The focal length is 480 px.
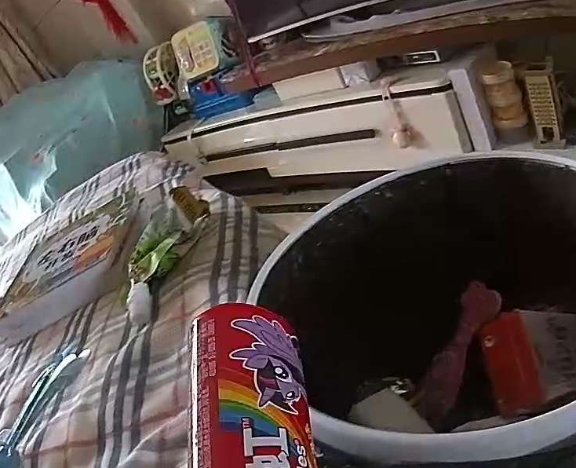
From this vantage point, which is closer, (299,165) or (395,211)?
(395,211)

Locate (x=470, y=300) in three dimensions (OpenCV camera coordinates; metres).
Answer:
(0.118, 0.038, 0.295)

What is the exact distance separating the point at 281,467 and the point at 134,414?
18.0cm

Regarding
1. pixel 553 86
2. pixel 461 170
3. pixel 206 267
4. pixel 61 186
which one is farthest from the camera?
pixel 61 186

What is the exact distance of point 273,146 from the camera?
1475mm

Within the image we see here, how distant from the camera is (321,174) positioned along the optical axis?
1.439 m

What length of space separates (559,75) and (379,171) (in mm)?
559

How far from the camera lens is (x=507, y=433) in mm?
117

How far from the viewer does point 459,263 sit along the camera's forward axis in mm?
292

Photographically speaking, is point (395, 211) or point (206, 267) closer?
point (395, 211)

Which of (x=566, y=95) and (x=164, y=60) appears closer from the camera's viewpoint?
(x=566, y=95)

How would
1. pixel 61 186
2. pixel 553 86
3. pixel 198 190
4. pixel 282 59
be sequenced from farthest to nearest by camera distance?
pixel 61 186 → pixel 282 59 → pixel 553 86 → pixel 198 190

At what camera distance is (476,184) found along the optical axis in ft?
0.891

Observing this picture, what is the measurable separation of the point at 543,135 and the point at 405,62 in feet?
1.301

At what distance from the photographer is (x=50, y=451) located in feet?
0.782

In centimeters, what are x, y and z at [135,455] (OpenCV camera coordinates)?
(-7.3, 10.4, 20.5)

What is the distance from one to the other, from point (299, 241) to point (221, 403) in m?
0.170

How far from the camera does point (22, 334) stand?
1.322 feet

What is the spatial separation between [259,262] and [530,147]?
36.84 inches

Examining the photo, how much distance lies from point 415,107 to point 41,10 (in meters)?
2.111

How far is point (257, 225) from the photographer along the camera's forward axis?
39.1 cm

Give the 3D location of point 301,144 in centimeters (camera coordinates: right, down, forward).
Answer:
(4.2, -26.3, 140.5)

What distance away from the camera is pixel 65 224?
0.629 m
